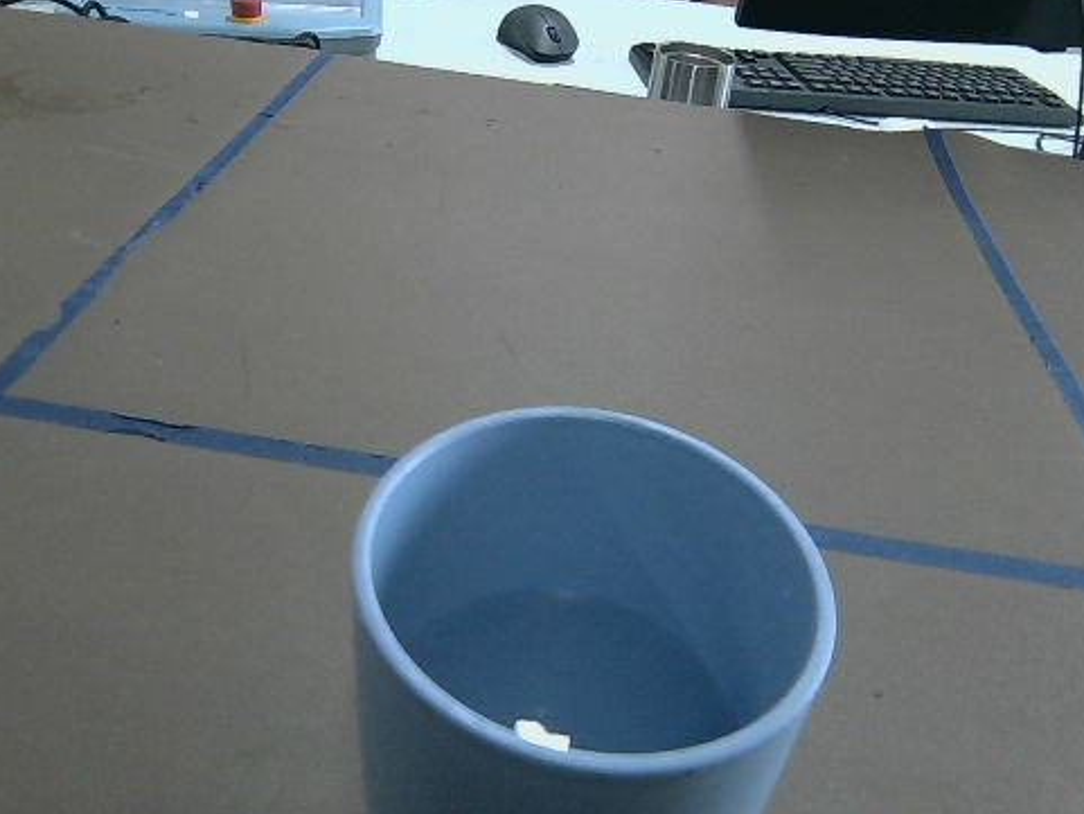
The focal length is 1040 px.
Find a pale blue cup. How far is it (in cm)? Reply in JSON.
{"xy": [596, 607], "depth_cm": 21.9}
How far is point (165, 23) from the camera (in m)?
0.94
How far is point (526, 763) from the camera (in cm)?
13.7
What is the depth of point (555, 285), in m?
0.46
